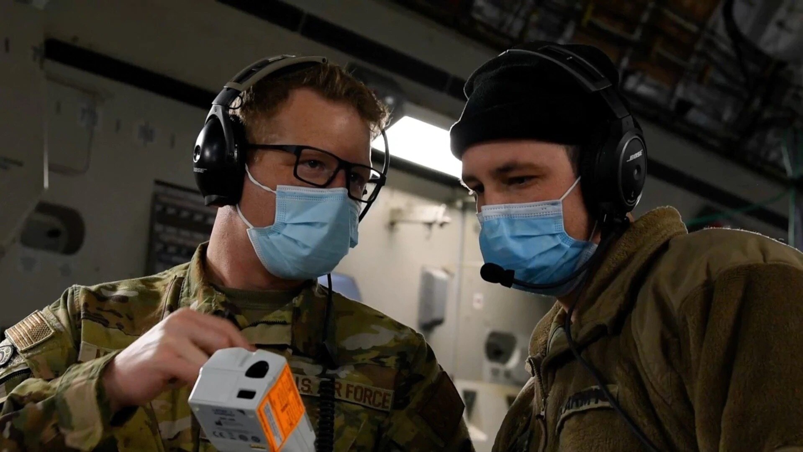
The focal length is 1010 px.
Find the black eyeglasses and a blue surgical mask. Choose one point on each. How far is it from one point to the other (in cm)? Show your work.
Black eyeglasses: pixel (328, 169), depth ≈ 107.3 cm
Blue surgical mask: pixel (304, 230), depth ≈ 105.0 cm
Offset in the image plane ≈ 6.9 cm
Depth offset = 107.3 - 105.0 = 2.3 cm
Straight-line distance = sqrt(offset in the image plane^2 + depth offset^2) = sqrt(6.9^2 + 2.3^2) = 7.3 cm
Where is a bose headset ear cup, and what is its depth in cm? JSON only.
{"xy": [218, 160], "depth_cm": 104.4}
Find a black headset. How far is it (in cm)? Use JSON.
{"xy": [609, 143], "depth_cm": 94.3}
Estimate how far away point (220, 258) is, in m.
1.096
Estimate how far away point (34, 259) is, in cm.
134.2
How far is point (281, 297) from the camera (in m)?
1.091
